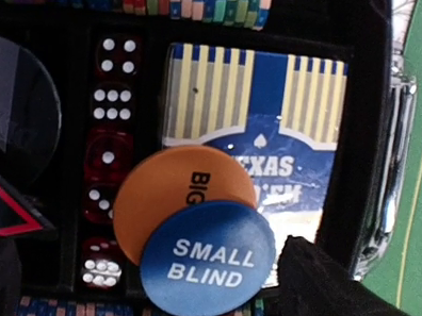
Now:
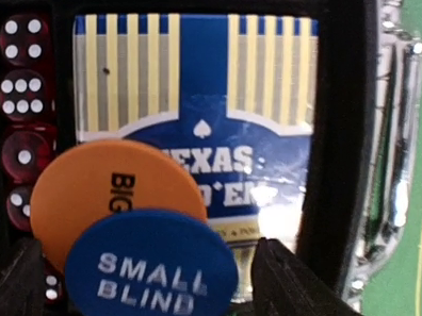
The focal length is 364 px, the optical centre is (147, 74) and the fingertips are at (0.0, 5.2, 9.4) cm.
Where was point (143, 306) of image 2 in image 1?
[203, 283]
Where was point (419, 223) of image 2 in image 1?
[403, 234]
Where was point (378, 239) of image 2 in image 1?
[372, 242]
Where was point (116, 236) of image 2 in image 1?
[192, 225]
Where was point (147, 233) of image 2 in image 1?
[216, 222]
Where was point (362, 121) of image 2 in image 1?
[375, 143]
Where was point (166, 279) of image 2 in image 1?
[224, 259]
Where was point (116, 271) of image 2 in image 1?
[187, 254]
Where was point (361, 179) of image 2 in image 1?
[372, 188]
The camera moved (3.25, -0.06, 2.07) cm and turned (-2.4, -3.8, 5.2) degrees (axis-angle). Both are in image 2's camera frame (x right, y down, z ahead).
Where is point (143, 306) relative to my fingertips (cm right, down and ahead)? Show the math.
Same point in image 1: (203, 283)
Lens distortion: too large to triangulate
Depth by eye ~ 8.7 cm
Right of the camera ~ -0.1 cm
Down from the camera ~ 6.5 cm
Offset = (right, down, depth) - fingertips = (-0.1, 6.5, 8.7) - (0.0, 5.2, 9.4) = (-0.1, 1.3, -0.7) cm
Between the fingers? yes
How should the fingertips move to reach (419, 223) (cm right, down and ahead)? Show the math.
Same point in image 1: (403, 234)
Lens distortion: too large to triangulate
Depth by eye ~ 12.7 cm
Right of the camera ~ 12.7 cm
Down from the camera ~ 7.0 cm
Offset = (right, down, depth) - fingertips = (12.7, 7.0, 12.7) - (0.0, 5.2, 9.4) = (12.7, 1.8, 3.3) cm
Between the fingers? no
